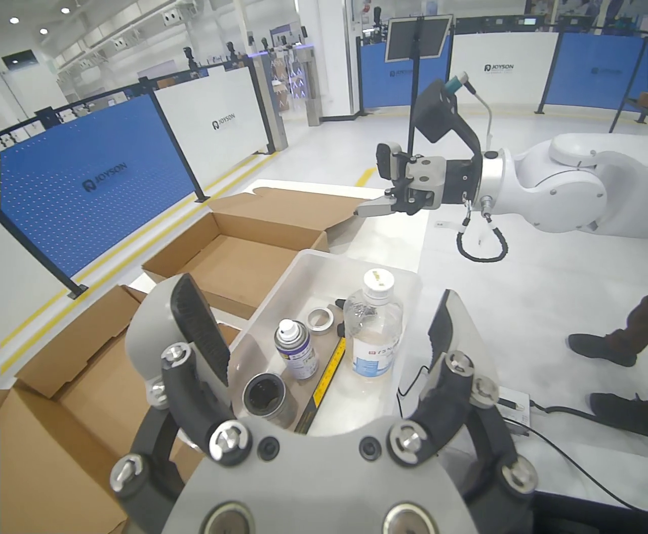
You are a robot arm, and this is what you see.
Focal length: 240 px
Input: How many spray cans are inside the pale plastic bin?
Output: One spray can
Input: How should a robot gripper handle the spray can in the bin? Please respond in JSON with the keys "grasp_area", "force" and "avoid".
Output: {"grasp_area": "the sides of the cylindrical body", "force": "moderate, enough to hold without denting", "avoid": "pressing on the top or puncturing the can"}
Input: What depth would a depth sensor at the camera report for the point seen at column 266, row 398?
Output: Approximately 28.3 centimetres.
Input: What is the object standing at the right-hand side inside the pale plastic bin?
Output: A clear bottle with a white cap
